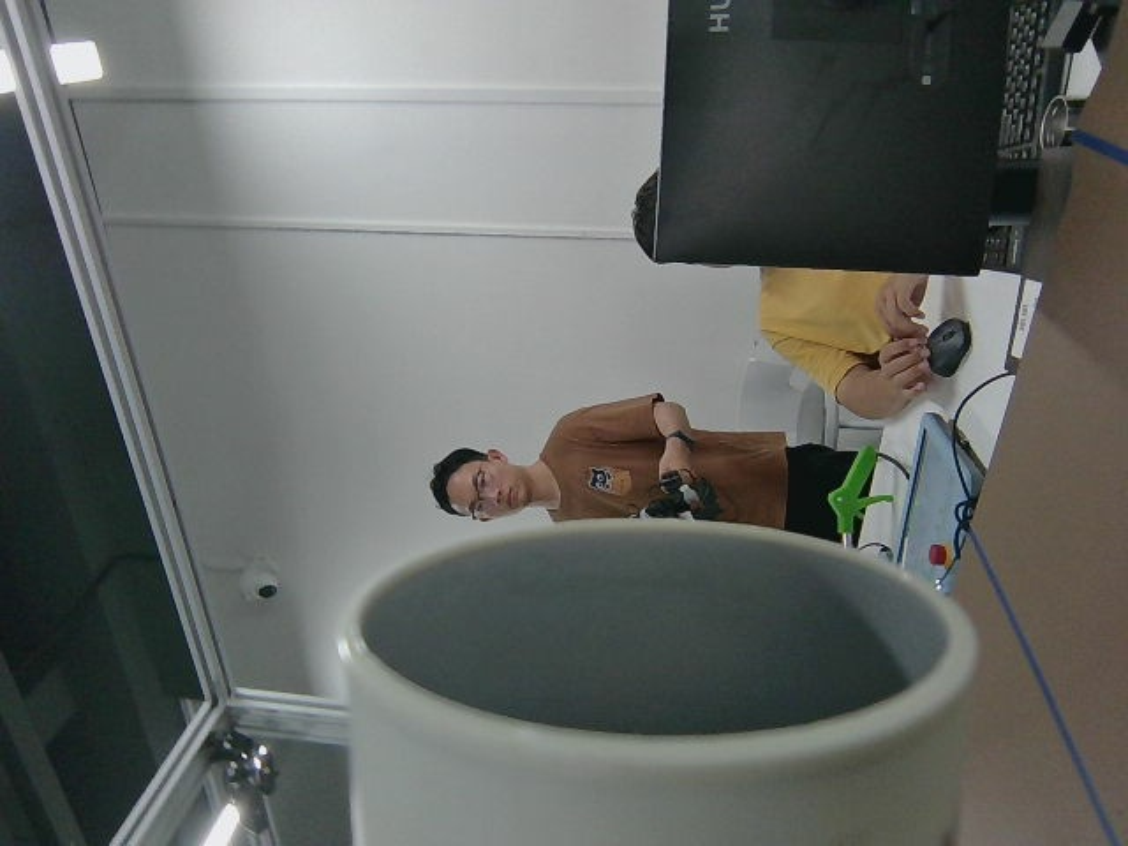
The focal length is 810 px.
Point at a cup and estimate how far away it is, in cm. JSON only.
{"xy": [601, 682], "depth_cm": 15.3}
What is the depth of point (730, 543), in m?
0.15
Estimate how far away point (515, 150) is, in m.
2.62
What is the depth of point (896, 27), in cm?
75.9
